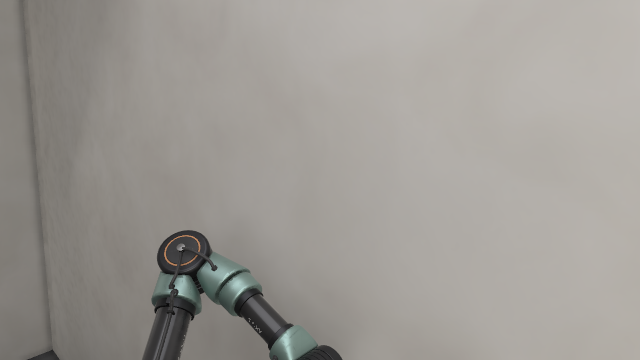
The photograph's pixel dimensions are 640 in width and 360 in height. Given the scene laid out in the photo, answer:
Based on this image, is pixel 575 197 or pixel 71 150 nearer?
pixel 575 197

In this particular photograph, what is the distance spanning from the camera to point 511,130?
684 millimetres

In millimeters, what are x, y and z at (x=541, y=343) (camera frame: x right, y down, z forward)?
(331, 244, 708)

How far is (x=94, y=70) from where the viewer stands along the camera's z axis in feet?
5.334

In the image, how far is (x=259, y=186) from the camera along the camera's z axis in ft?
3.638

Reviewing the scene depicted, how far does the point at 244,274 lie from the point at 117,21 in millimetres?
1024

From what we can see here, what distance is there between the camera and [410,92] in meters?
0.788

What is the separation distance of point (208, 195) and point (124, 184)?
509 millimetres

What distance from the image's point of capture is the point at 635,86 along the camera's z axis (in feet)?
1.881

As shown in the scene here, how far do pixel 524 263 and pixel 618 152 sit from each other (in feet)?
0.672

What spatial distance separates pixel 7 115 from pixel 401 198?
200.1 centimetres

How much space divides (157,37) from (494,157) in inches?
39.20

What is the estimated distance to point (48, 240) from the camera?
232.6cm

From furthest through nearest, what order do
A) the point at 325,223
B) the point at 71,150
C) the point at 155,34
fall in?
the point at 71,150, the point at 155,34, the point at 325,223

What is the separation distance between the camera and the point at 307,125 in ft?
3.172

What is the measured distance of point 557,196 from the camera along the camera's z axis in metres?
0.656

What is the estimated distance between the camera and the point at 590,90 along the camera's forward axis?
0.607m

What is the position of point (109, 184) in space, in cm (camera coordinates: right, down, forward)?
(-75.6, 1.6, 170.3)

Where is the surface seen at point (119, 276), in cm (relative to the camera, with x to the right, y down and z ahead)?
(-75.5, 36.3, 178.4)

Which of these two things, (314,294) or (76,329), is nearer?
(314,294)

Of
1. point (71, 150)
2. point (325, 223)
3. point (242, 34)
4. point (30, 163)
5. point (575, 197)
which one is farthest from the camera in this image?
point (30, 163)

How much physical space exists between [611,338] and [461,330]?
0.226 meters
